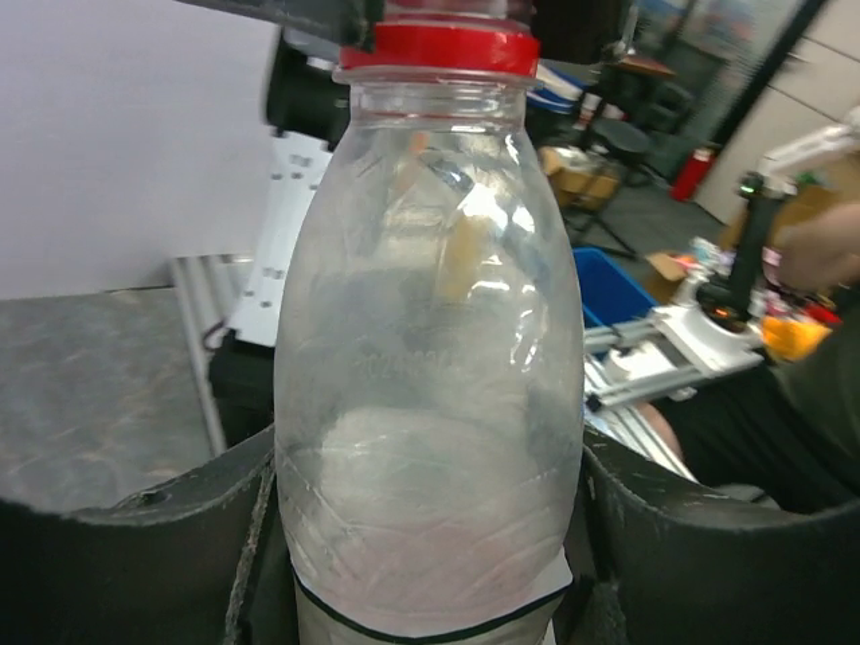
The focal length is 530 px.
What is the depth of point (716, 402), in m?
0.911
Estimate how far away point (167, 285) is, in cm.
73.5
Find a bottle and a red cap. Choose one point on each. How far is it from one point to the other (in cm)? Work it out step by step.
Bottle: pixel (427, 355), depth ≈ 7.5 cm
Red cap: pixel (407, 46), depth ≈ 7.1 cm
Gap across the image ≈ 4.2 cm
Depth gap = 7.5 − 7.1 = 0.4 cm
Total distance = √(gap across the image² + depth gap²) = √(4.2² + 0.4²) = 4.2 cm
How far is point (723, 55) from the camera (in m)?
3.615
